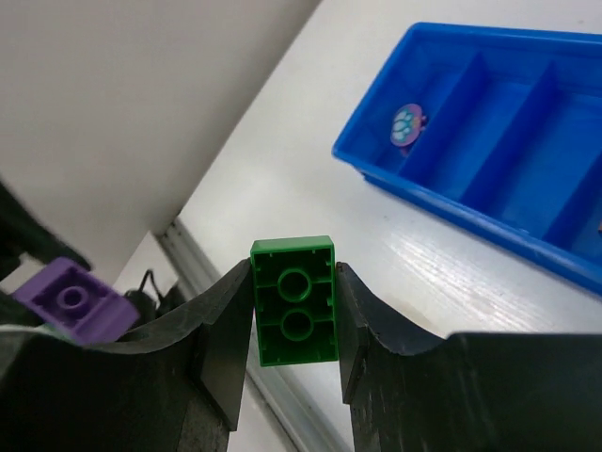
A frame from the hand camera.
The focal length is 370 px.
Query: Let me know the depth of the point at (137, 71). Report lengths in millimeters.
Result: 680 mm.
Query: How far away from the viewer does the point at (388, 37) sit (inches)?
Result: 23.7 in.
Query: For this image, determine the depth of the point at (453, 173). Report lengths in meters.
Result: 0.446 m.
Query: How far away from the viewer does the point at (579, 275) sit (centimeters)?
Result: 31.6 cm.
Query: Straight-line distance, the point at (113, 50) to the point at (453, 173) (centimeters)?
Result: 60.8 cm.
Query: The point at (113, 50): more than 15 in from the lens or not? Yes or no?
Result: Yes.
